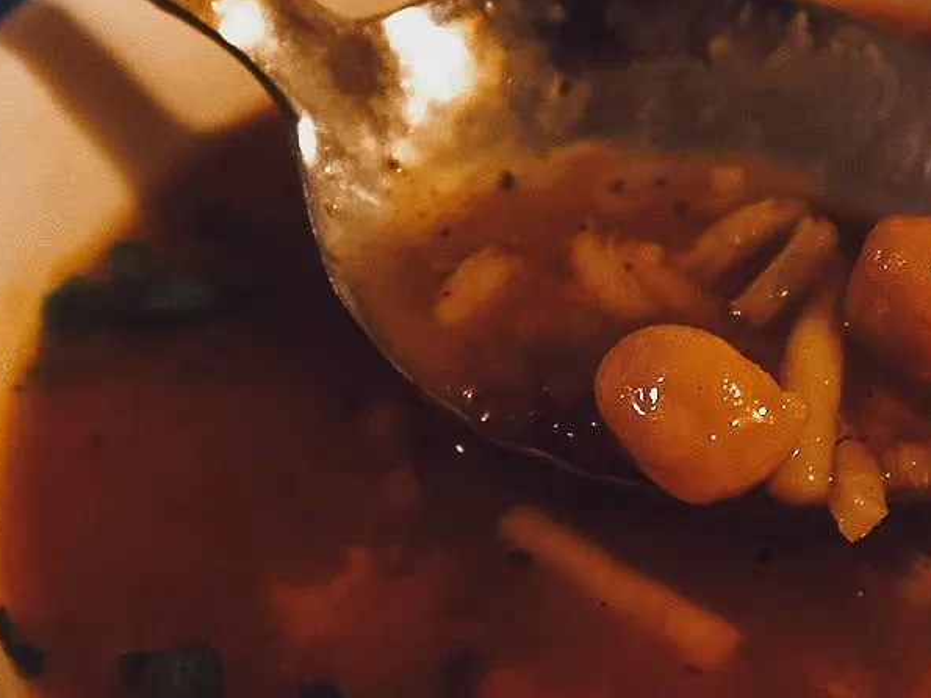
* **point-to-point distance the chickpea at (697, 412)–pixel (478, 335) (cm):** 2.2
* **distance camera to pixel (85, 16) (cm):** 17.6
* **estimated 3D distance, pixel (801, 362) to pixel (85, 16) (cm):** 5.8
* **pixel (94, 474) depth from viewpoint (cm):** 16.4
